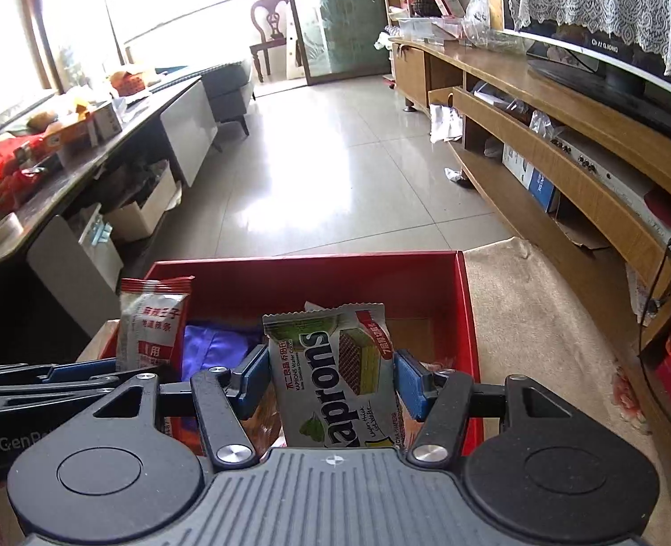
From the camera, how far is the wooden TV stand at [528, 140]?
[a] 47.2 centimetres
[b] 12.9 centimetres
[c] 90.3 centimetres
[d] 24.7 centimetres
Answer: [a]
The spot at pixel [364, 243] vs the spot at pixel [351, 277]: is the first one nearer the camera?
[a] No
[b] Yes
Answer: [a]
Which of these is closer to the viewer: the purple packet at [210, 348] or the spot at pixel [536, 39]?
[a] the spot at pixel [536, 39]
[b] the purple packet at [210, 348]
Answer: [b]
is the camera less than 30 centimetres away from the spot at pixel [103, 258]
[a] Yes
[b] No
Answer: [b]
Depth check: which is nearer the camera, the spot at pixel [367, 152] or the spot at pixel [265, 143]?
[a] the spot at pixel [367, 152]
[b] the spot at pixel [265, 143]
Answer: [a]
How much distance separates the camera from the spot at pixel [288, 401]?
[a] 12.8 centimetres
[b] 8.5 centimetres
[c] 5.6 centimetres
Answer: [a]
